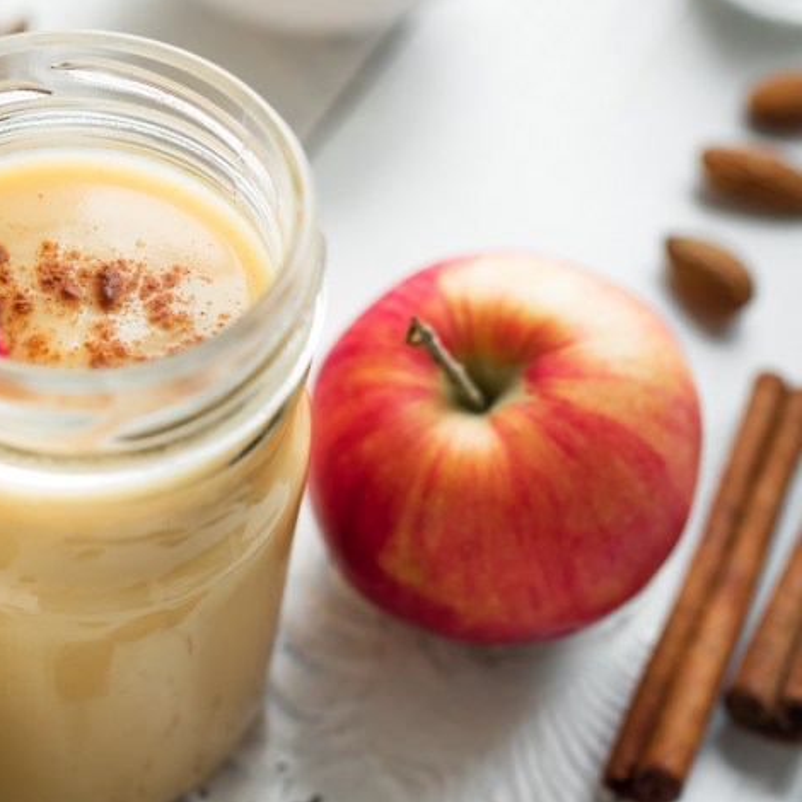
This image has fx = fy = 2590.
Next, the distance between the glass jar at (x=60, y=476) and the cinnamon stick at (x=695, y=582). Measure in m. Reply in plain English.
Estimated: 0.153 metres.
Who is nearer to the camera, the glass jar at (x=60, y=476) or the red apple at (x=504, y=454)? Reply in plain English.
The glass jar is the nearer one.
Camera-to-cinnamon stick at (x=695, y=582) range, in m? Reply in plain English.
Roughly 0.482 metres from the viewpoint.
What's the distance between the almond on table at (x=709, y=275) and the red apple at (x=504, y=454), in m? Reply in plain English.
The distance is about 0.098 metres.
distance from camera to the almond on table at (x=709, y=275), in m? Reply in plain English.
0.521 metres from the camera.
